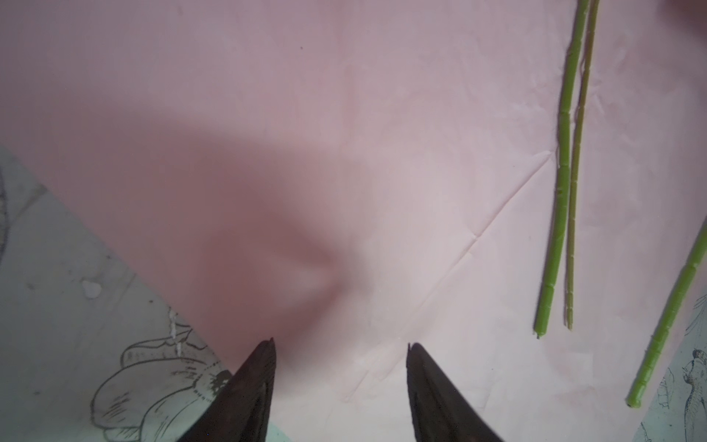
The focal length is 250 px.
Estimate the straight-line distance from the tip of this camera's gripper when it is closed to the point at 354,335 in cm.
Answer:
3.2

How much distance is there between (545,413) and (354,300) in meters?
0.179

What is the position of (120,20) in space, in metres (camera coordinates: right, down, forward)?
(-0.078, -0.065, 0.088)

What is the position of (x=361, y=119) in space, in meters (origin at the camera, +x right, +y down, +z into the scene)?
(0.010, -0.043, 0.120)

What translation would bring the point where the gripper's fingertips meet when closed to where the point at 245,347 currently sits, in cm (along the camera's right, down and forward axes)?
(-4.0, 0.2, 1.3)

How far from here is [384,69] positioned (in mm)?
123

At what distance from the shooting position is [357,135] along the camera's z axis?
0.391 ft

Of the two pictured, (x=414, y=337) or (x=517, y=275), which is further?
(x=517, y=275)

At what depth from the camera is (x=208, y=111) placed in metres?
0.098

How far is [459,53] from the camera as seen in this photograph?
0.455 feet

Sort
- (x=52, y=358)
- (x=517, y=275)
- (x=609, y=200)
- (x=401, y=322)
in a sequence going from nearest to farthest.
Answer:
(x=52, y=358)
(x=401, y=322)
(x=517, y=275)
(x=609, y=200)

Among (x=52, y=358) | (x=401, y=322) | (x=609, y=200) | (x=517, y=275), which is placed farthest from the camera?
(x=609, y=200)

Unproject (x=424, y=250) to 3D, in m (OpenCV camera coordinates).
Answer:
(0.046, 0.018, 0.135)

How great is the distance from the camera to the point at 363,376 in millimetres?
127

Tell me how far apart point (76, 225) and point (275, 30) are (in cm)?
10.2

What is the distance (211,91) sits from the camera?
0.098m

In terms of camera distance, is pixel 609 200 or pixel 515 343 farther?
pixel 609 200

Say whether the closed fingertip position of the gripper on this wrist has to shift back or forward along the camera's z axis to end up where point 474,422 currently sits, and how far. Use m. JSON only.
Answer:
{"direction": "back", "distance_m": 0.035}

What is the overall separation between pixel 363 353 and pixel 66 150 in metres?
0.142

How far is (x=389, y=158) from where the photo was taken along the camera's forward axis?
0.412ft

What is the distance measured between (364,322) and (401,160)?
80 mm

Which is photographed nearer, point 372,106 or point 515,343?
point 372,106

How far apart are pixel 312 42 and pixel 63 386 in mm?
155

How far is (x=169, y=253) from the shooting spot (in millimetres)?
96

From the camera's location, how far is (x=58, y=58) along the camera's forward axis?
0.083 meters

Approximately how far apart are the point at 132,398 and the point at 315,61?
147 millimetres

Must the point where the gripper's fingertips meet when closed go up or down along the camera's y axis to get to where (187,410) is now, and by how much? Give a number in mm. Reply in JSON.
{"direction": "down", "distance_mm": 23}
